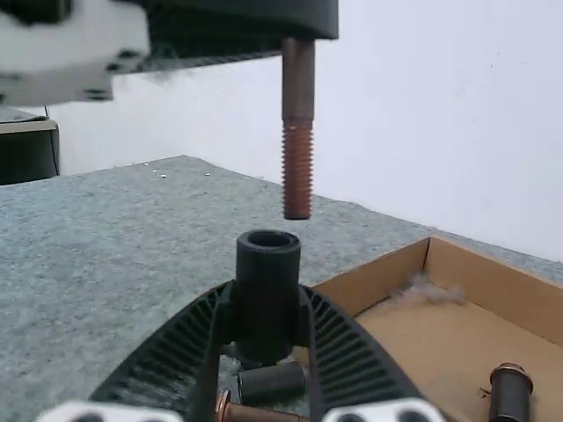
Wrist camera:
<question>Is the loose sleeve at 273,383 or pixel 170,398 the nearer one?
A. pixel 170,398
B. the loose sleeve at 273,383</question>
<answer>A</answer>
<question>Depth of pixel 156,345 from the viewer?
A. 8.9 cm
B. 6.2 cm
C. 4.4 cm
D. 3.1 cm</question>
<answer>A</answer>
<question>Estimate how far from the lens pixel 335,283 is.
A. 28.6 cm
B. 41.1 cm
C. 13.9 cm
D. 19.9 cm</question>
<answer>A</answer>
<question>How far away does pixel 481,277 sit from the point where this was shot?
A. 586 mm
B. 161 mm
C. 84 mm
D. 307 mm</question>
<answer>D</answer>
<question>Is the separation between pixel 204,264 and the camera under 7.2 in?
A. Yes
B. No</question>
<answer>B</answer>
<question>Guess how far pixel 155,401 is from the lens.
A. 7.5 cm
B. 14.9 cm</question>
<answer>A</answer>
